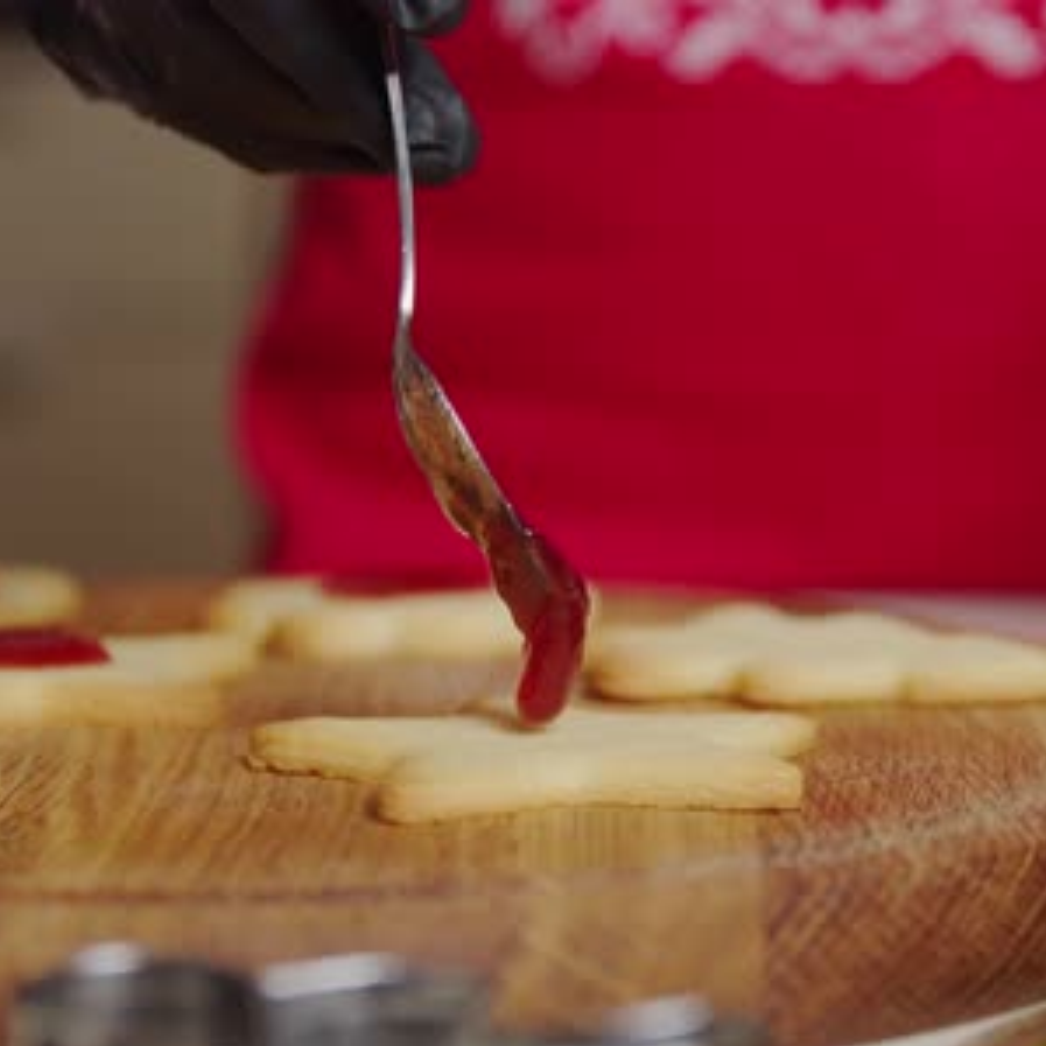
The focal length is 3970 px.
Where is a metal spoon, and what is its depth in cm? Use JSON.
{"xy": [474, 484], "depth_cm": 60.6}
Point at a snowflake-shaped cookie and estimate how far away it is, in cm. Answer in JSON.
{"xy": [550, 757], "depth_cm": 56.3}
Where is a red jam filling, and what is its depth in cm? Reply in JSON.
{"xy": [543, 624], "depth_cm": 60.7}
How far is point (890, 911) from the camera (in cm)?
53.1
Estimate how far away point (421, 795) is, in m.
0.551
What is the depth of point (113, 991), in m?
0.434
